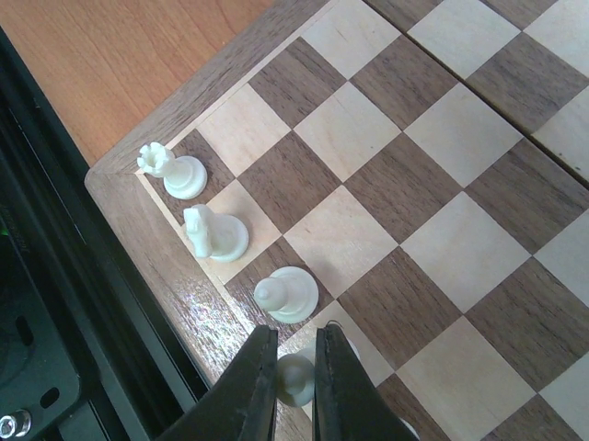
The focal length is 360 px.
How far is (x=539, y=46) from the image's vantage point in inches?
5.15

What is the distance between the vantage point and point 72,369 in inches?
6.40

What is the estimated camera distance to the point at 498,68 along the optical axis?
13.2 centimetres

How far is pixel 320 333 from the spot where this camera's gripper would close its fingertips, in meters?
0.01

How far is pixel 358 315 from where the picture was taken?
0.12 metres

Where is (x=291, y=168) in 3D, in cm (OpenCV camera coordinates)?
(-0.1, -2.0, 14.1)

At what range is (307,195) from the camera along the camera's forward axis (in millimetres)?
138

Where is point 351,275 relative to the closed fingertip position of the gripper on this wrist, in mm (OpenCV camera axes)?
(19, -14, 33)

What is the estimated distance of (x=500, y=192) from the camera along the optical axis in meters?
0.12

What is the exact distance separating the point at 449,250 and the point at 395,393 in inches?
2.02

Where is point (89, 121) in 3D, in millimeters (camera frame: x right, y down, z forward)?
(-113, -54, 197)

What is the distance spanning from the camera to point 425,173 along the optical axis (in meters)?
0.13

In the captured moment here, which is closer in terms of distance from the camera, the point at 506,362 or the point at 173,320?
the point at 506,362

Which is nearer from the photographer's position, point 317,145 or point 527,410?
point 527,410

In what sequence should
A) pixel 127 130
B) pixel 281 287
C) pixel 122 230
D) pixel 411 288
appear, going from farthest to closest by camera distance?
pixel 127 130 → pixel 122 230 → pixel 411 288 → pixel 281 287

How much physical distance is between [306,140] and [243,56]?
0.05 m

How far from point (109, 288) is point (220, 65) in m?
0.13

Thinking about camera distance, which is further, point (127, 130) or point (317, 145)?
point (127, 130)

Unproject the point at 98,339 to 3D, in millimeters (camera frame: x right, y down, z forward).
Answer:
(-96, 58, 173)

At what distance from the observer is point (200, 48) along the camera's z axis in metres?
0.19

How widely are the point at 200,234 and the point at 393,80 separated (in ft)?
0.31

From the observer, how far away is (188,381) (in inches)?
6.86

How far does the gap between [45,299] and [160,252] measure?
0.08 meters

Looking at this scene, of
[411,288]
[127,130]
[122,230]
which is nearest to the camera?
[411,288]

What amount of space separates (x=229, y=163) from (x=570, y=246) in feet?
0.41

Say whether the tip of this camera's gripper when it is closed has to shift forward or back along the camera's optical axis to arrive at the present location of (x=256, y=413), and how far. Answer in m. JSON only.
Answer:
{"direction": "back", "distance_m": 0.039}

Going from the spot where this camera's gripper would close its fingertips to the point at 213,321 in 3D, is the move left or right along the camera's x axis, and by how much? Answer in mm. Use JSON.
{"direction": "left", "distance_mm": 32}
